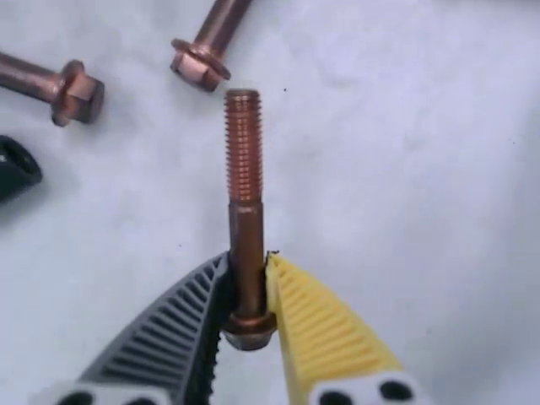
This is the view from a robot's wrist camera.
[request] The bolt @ column 243, row 161 is how far from the camera?
[reply] About 109 mm.
[request] Quick one: depth of the spot at column 370, row 19?
[reply] About 145 mm.
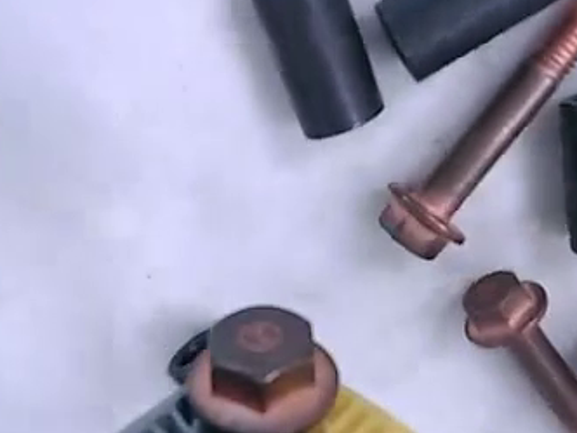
[request] The spot at column 254, row 301 is how far from the camera?
[reply] About 188 mm.
[request] Quick one: depth of the bolt @ column 263, row 369?
[reply] About 111 mm.
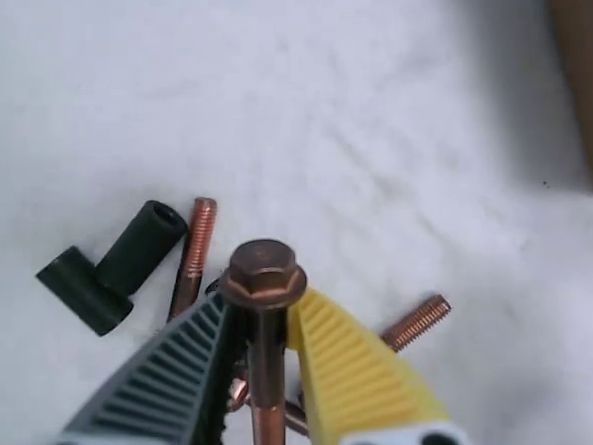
[request] The spot at column 199, row 173 is how far from the camera?
[reply] About 173 mm.
[request] Quick one: depth of the bolt @ column 261, row 280?
[reply] About 112 mm.
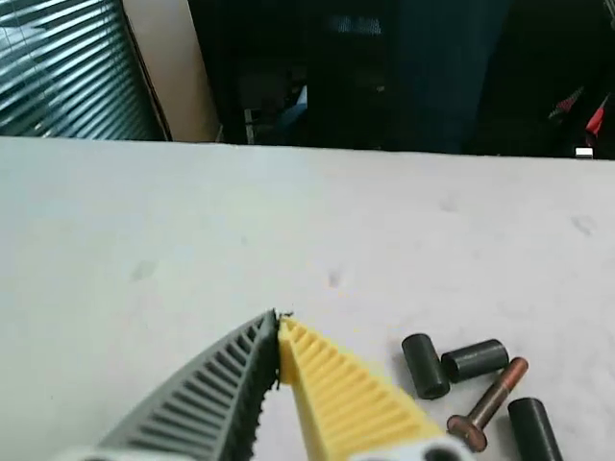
[request] The bolt @ column 490, row 404 is how far from the camera?
[reply] About 236 mm.
[request] Quick one: depth of the spot at column 433, row 371?
[reply] About 247 mm.
